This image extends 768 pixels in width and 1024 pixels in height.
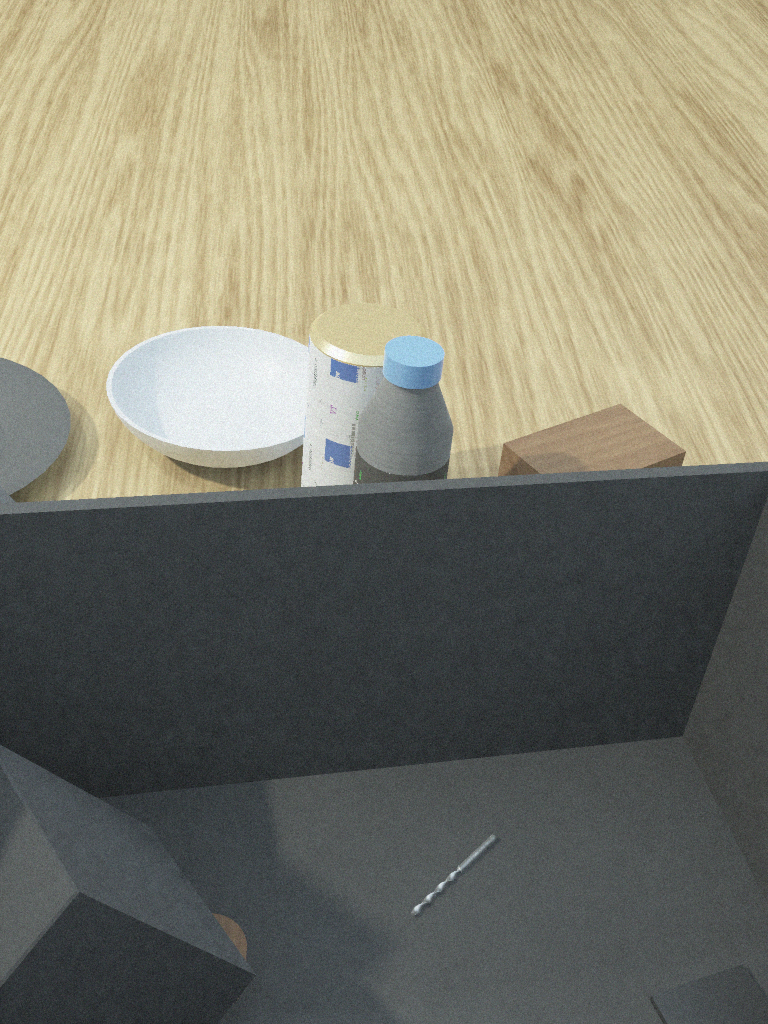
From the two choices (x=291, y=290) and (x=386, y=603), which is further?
(x=291, y=290)

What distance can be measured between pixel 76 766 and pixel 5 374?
1.143ft

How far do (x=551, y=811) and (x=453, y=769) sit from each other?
0.050m

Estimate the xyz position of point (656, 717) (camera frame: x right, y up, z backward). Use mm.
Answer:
(134, -101, -594)

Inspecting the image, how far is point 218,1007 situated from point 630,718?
0.263 meters

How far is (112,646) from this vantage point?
0.492 m

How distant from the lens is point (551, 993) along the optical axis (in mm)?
492

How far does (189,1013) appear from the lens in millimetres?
400

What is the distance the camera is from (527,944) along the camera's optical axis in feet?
1.668

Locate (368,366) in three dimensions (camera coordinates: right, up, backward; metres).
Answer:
(-0.008, 0.078, -0.643)

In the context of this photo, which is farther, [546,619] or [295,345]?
[295,345]

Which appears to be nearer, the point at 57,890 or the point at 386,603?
the point at 57,890

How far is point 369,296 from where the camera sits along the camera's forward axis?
95.0 cm

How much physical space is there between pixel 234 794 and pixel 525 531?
18.6 cm

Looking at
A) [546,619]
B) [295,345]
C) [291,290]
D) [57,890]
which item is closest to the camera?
[57,890]

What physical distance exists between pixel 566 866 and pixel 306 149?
2.719 feet

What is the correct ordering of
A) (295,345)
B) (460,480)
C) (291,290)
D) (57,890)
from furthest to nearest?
(291,290) → (295,345) → (460,480) → (57,890)

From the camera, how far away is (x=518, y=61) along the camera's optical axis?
1442 millimetres

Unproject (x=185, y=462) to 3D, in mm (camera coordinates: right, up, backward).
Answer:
(-125, 31, -759)

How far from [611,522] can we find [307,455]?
0.803 feet

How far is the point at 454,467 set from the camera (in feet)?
2.556

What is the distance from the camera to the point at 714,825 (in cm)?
56.6

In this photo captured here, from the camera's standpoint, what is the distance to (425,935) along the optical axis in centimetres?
50.8
